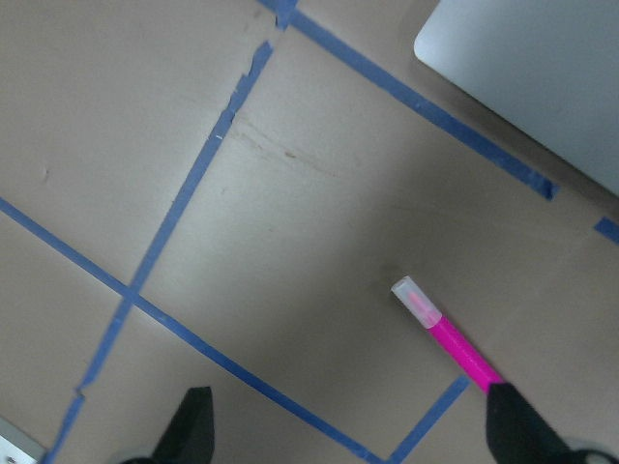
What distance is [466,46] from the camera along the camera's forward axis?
10.41 inches

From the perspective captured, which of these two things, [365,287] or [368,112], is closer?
[368,112]

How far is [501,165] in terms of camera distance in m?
0.283

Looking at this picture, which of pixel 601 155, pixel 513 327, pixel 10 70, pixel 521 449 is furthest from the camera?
pixel 10 70

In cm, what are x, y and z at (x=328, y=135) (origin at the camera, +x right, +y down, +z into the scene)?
(1.1, -6.6, 30.0)

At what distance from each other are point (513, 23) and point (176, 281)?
0.286 meters

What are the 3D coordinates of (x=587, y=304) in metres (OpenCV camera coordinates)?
(0.181, 0.047, 0.294)

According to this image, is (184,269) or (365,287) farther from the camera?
(184,269)

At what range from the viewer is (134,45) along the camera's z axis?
1.020 ft

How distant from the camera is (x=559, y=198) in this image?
0.924ft

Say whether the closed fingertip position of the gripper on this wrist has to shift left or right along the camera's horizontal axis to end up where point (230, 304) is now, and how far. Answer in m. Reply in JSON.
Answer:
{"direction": "left", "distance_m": 0.075}

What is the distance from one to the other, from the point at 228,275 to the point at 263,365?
78mm

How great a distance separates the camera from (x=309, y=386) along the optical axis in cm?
34.8

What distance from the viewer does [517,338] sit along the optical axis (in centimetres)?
30.8

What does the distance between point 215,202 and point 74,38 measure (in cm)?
15.3

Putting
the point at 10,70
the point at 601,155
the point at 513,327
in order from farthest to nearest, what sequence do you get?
the point at 10,70 > the point at 513,327 > the point at 601,155

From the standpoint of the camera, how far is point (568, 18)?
0.827 ft

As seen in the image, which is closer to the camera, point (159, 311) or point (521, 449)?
point (521, 449)

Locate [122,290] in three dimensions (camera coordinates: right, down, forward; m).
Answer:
(-0.152, 0.045, 0.360)

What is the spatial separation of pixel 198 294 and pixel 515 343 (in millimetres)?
233

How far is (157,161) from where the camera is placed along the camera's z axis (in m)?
0.328

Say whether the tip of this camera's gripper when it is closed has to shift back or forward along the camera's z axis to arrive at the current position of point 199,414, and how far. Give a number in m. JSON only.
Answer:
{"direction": "back", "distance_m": 0.031}

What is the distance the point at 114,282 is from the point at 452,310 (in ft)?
0.854

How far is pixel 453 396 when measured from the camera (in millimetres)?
328

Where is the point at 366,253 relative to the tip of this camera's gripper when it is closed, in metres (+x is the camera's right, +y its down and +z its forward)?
(0.025, -0.043, 0.154)

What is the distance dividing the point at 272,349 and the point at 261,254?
3.00 inches

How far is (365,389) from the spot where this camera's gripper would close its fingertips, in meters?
0.191
